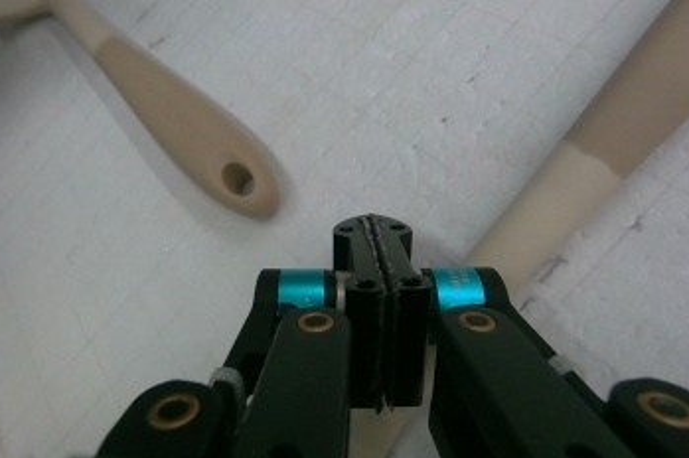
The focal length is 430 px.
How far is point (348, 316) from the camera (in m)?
0.075
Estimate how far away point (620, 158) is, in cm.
9.8
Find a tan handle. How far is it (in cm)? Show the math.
Location: (682, 62)
Edges: (583, 112), (636, 165)
Size in pixels = sqrt((636 - 583)^2 + (165 - 112)^2) = 75 px
Physical size: about 1.7 cm
Distance from the camera = focal length * physical size / size in pixels = 430 * 1.7 / 75 = 9.7 cm
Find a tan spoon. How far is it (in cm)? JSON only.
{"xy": [206, 141], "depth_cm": 13.7}
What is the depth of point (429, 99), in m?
0.128
